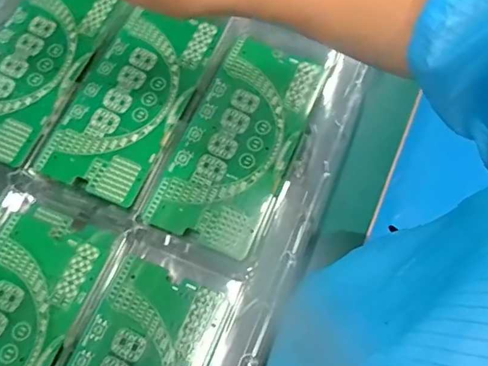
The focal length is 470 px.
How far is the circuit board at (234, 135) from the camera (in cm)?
50.6
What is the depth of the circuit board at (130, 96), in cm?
52.3
